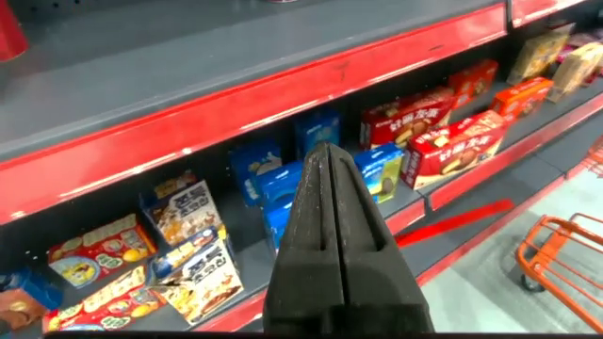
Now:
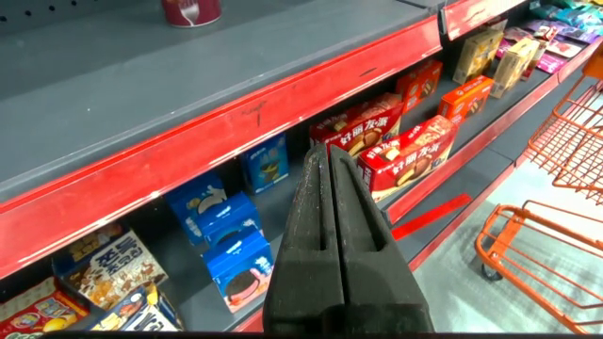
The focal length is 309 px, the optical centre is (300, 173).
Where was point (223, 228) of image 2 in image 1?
[281, 188]
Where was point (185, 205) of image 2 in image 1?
[246, 167]
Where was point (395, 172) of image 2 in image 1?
[441, 160]
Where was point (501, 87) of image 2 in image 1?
[559, 90]
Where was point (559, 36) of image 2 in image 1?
out of view
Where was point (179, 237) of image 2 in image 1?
[237, 197]
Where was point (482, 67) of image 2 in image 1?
[540, 70]
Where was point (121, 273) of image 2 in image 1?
[189, 217]
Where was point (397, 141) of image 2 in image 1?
[446, 130]
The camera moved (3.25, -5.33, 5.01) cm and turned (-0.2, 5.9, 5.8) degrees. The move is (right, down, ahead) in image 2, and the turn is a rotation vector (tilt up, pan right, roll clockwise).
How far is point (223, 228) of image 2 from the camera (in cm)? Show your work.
Match in image 1: (281, 188)
Lens distortion: small
Corrected for the turn = (281, 188) rotated by (0.2, -5.9, -5.8) degrees = (250, 191)
Disparity in y = 191 − 228 = -37 px
Pixels from centre = 191 − 173 = 18 px
Depth = (focal length × move down − pixels from centre × move ahead) ÷ disparity = (309 × (-5.33) − 18 × 5.01) ÷ (-37) = (-1646.97 − 90.18) ÷ (-37) = -1737.15 ÷ (-37) = 47.0 cm
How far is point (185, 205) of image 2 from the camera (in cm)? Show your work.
Match in image 1: (246, 167)
Lens distortion: small
Corrected for the turn = (246, 167) rotated by (0.2, -5.9, -5.8) degrees = (212, 173)
Disparity in y = 173 − 205 = -32 px
Pixels from centre = 173 − 173 = 0 px
Depth = (focal length × move down − pixels from centre × move ahead) ÷ disparity = (309 × (-5.33) − 0 × 5.01) ÷ (-32) = (-1646.97 − 0) ÷ (-32) = -1646.97 ÷ (-32) = 51.5 cm
